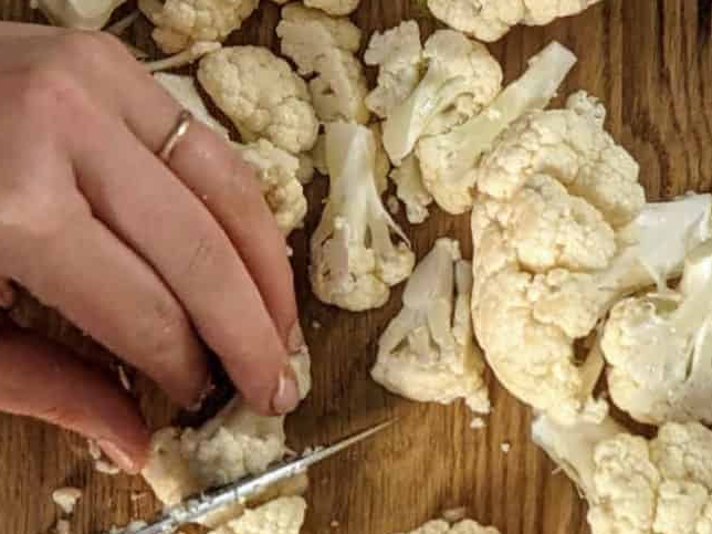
How far does the camera sit from the cauliflower floret at pixel (554, 252)? Give it in mm. A rough figure will do. Don't use digits.
Answer: Six hundred seventy-eight millimetres.
How long would a straight line from point (459, 395) to the cauliflower floret at pixel (554, 252) be? Give it in mm. A rough figure will do. Don't use digits.
Answer: Fifty-one millimetres.
Give me the direct distance from point (362, 32) to point (694, 110). Give it in mm. A rough figure will do. Don't use digits.
Answer: Ninety-three millimetres.
How far does point (694, 110) lie from the point of view of this shot? Give it in mm. A rough figure will do. Don't use digits.
Answer: Seven hundred ten millimetres.
